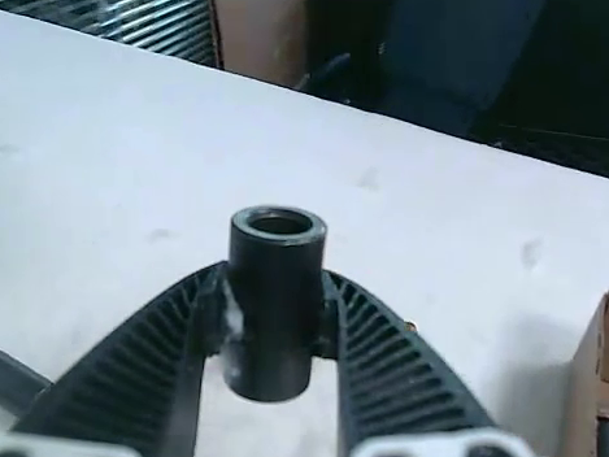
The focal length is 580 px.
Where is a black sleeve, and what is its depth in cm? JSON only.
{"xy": [275, 290], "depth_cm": 11.5}
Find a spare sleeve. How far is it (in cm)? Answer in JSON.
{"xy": [7, 378], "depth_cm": 23.5}
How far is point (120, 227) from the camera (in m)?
0.339
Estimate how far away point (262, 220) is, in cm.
12.8
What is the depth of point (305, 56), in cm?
151.2
